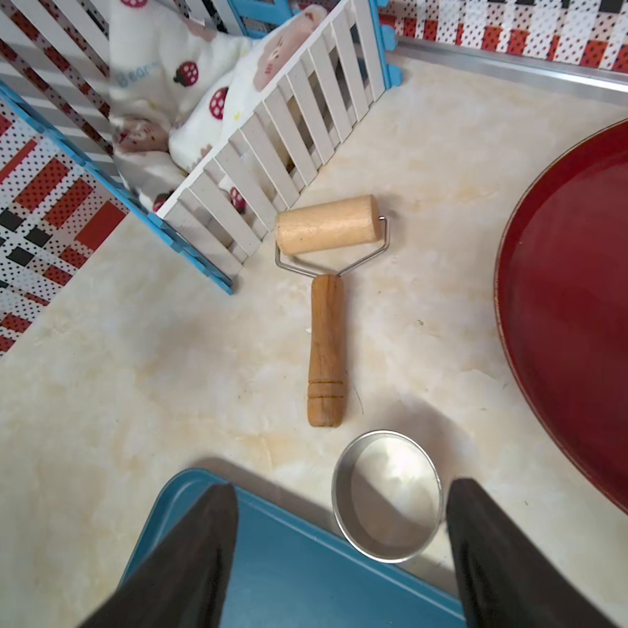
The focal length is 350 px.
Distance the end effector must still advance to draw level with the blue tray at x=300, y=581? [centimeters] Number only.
7.8
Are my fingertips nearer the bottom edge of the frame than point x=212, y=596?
no
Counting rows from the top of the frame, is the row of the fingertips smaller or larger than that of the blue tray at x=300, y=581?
smaller
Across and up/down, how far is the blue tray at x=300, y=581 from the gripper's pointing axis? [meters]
0.027 to the left, 0.181 down
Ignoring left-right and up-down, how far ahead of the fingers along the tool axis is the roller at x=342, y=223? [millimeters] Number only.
255
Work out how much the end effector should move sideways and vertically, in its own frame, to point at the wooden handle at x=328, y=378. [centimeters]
0.8 to the left, 8.1 down
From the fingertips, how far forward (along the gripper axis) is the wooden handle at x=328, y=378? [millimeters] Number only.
162
